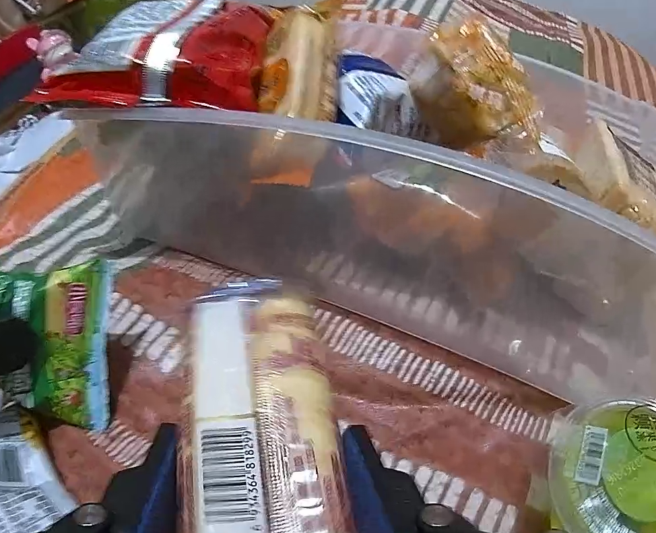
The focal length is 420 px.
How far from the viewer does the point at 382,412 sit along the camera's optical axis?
125 mm

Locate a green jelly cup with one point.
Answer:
(629, 482)

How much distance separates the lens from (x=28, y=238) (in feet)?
0.66

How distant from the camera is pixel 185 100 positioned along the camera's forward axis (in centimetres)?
13.3

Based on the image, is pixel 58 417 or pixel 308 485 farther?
pixel 58 417

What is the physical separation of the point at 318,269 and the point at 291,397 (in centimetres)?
5.3

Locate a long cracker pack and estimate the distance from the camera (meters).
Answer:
[265,447], 0.093 meters

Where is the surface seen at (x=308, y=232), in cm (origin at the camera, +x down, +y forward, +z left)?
(-1.1, 13.3, 0.6)

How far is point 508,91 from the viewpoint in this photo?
13.9 centimetres

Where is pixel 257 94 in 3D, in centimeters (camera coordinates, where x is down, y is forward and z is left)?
(-6.4, 14.3, 2.3)

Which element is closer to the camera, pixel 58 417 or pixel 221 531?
pixel 221 531

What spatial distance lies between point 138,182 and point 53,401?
9.2 centimetres

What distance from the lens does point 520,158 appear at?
0.13m

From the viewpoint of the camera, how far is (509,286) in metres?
0.11

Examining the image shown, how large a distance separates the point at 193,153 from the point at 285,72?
0.05m

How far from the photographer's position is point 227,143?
119mm

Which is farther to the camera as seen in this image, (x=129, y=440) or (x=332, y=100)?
(x=332, y=100)

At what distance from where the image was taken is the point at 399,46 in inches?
16.63
